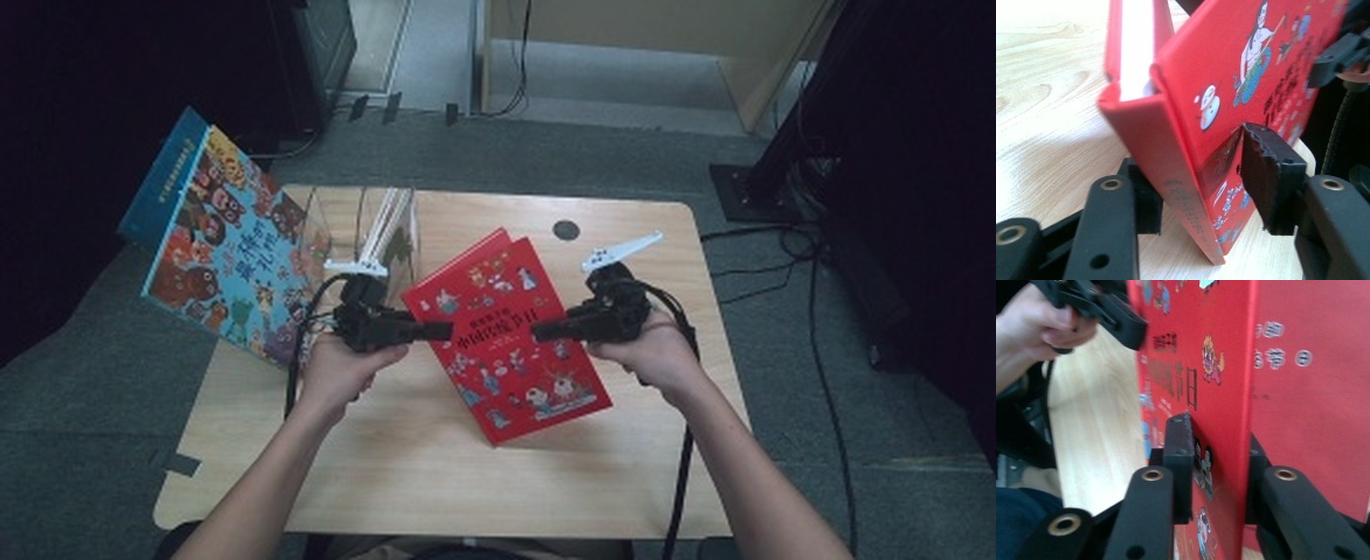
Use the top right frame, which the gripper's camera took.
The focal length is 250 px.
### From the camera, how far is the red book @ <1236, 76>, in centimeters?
8.2 centimeters

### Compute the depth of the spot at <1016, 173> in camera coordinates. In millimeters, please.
182 millimeters

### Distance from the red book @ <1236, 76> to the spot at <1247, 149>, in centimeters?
3.4 centimeters

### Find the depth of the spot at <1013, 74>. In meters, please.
0.221 meters

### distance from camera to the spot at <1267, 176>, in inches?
3.3 inches

